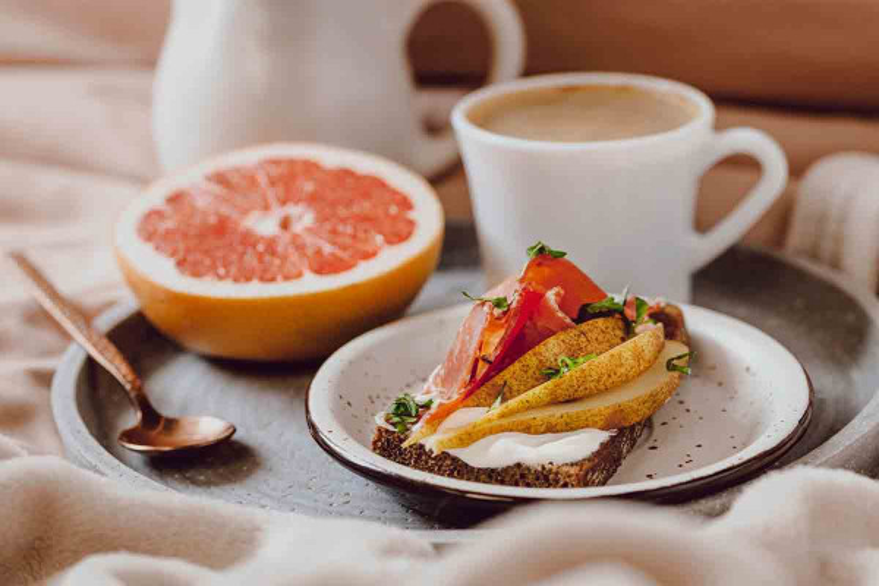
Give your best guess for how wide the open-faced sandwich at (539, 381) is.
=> That'd be about 6.8 cm.
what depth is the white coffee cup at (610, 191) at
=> The camera is 64.3 cm from the white coffee cup at (610, 191).
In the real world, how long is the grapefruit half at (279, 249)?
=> My estimate is 12.1 cm.
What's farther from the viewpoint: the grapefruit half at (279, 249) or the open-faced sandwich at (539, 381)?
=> The farther one is the grapefruit half.
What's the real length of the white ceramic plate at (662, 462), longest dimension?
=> Looks like 16.5 cm.
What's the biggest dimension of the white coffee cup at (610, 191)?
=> I'd put the white coffee cup at (610, 191) at 11.5 cm.
